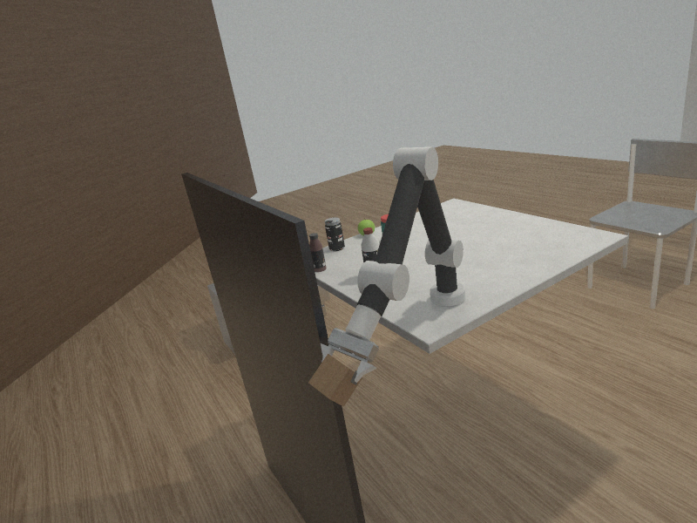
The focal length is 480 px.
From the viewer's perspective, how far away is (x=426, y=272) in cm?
157.4

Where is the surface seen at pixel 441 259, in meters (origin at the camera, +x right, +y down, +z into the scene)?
(0.253, -0.006, 1.304)

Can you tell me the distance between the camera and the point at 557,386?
2.26m

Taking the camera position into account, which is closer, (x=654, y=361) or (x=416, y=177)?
(x=416, y=177)

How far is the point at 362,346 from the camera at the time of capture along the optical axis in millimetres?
937

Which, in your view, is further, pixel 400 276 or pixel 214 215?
pixel 214 215

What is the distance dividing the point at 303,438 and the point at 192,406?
1375mm

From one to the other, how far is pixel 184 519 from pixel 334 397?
4.609ft

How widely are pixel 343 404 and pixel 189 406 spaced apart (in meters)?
1.88

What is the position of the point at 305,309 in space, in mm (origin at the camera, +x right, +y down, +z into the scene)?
(-91, 102, 1008)

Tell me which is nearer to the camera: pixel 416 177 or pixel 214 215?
pixel 416 177

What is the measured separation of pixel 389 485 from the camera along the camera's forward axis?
1.90 m

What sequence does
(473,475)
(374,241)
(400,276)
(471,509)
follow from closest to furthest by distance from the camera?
(400,276) < (374,241) < (471,509) < (473,475)

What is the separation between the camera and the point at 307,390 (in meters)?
1.19

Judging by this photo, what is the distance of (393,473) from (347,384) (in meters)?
1.21

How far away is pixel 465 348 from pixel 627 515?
3.695 feet

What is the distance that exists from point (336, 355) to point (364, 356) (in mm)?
1888

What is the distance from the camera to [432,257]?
4.317 ft

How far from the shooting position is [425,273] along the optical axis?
5.148 feet

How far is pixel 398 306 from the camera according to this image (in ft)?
4.58

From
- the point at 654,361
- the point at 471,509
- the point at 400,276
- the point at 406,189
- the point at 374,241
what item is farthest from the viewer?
the point at 654,361

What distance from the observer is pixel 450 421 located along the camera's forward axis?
7.081 feet

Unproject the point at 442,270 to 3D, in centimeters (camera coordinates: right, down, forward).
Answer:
(26.1, 2.5, 132.8)
